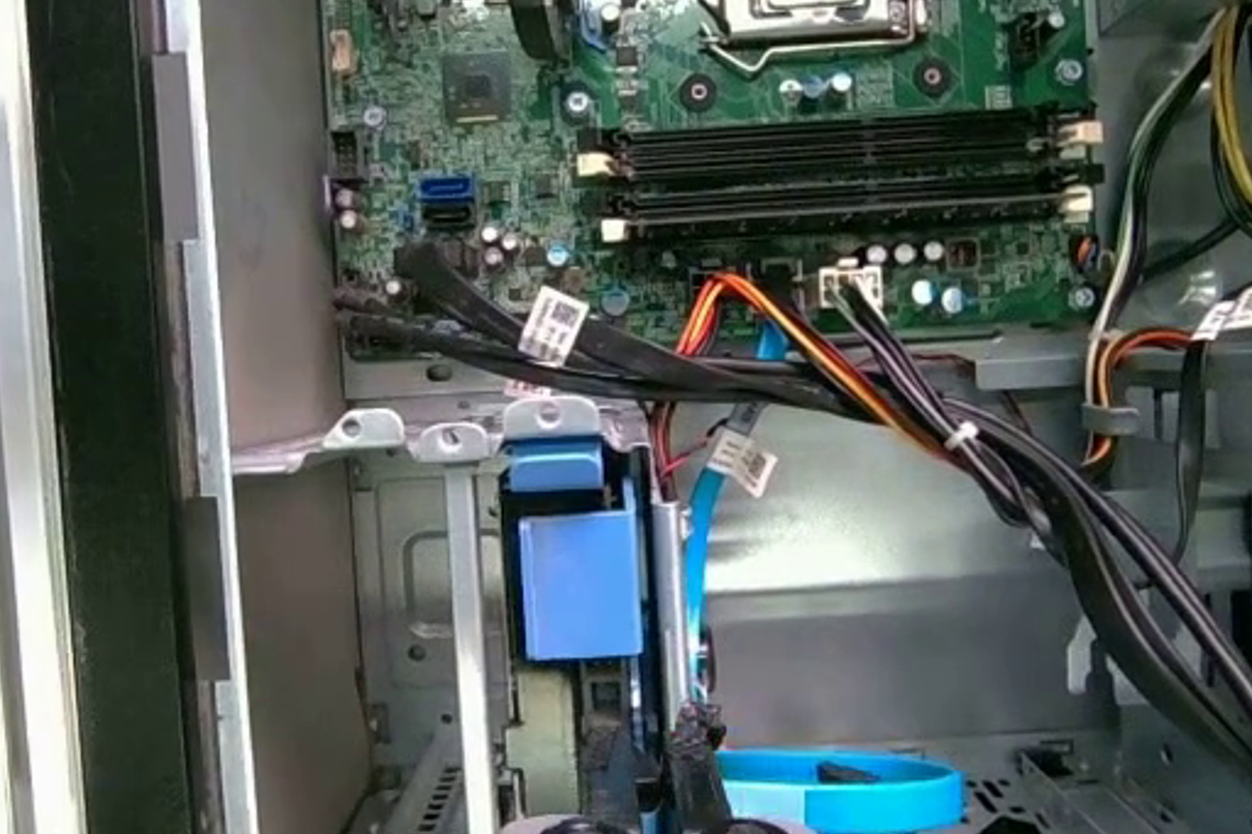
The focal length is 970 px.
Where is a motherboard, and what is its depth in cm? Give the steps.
Location: (656, 37)
Edge pixels: (326, 67), (1086, 67)
Apparent span = 1086 − 326 = 760 px
Actual span ≈ 24.2 cm
Distance from the camera = focal length × actual span ÷ apparent span = 970 × 24.2 ÷ 760 = 30.9 cm
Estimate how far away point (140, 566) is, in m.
0.160
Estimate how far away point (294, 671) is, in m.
0.257
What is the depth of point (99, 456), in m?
0.159
